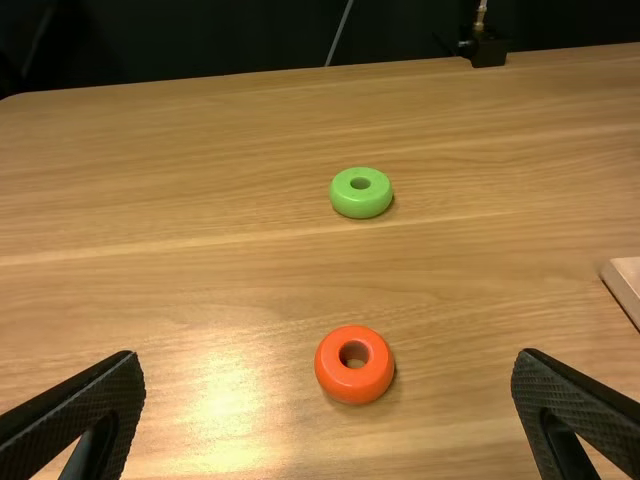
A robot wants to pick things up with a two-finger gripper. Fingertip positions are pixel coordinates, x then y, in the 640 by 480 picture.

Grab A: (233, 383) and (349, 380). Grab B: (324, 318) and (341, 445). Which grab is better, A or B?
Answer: B

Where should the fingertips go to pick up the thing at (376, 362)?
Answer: [[296, 369], [411, 373]]

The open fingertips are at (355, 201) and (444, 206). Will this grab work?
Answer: No

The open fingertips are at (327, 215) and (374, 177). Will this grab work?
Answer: Yes

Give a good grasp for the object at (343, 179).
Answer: [[317, 198], [404, 199]]

